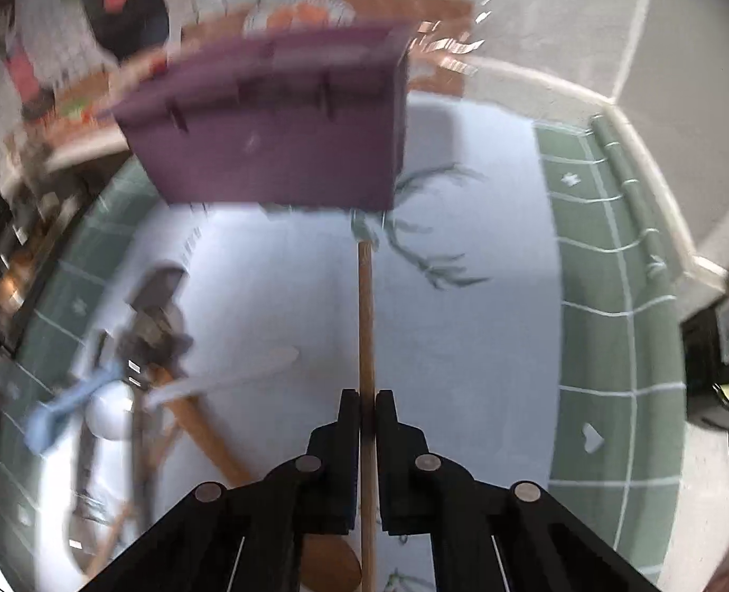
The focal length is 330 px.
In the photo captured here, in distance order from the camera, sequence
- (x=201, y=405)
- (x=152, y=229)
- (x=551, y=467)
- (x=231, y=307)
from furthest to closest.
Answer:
(x=152, y=229), (x=231, y=307), (x=201, y=405), (x=551, y=467)

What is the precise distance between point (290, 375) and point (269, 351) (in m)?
0.017

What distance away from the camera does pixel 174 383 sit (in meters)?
0.149

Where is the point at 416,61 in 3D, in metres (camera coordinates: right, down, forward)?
(0.047, -0.218, 0.242)

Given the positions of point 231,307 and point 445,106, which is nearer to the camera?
point 231,307

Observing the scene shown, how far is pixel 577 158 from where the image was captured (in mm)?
220

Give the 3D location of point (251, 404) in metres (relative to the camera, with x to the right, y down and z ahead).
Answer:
(-0.054, 0.052, 0.144)

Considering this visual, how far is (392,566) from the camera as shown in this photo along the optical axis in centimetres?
10.3

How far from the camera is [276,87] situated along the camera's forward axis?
5.04 inches

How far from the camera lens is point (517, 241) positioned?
0.597 ft

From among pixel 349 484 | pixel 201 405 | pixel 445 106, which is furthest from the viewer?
pixel 445 106

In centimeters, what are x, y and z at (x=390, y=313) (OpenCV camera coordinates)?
(1.3, 0.9, 16.3)

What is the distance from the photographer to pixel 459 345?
152 millimetres

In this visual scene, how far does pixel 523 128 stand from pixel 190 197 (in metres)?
0.288

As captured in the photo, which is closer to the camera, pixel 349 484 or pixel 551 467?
pixel 349 484

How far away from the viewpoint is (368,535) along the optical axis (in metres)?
0.102

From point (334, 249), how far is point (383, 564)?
164 millimetres

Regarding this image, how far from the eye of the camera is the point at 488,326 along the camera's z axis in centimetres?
15.6

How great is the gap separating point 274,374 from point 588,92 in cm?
35.1

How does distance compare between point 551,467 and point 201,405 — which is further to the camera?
point 201,405

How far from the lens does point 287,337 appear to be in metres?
0.160

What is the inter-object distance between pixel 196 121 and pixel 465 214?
172mm
